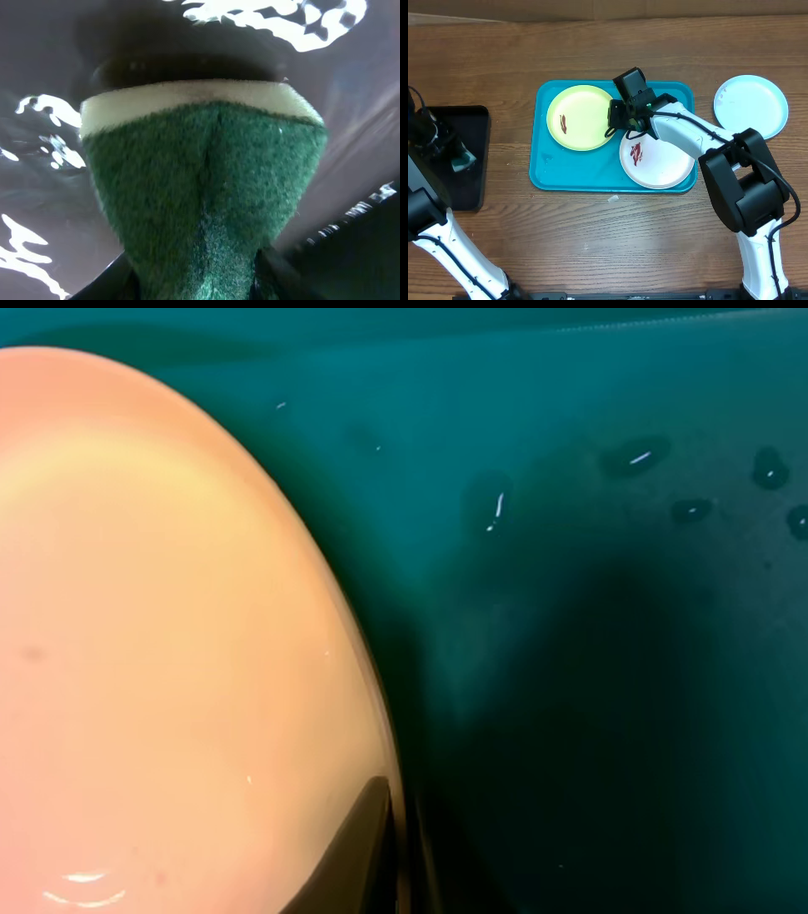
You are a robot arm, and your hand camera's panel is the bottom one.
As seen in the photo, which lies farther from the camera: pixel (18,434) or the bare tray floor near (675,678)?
Pixel (18,434)
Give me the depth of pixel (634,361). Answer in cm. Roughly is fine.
Approx. 9 centimetres
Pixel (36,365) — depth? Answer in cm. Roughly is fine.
Approx. 13 centimetres
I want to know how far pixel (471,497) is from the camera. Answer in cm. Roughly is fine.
Approx. 10 centimetres
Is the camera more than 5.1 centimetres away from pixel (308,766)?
Yes
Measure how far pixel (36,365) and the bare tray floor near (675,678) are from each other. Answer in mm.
Approx. 150 millimetres
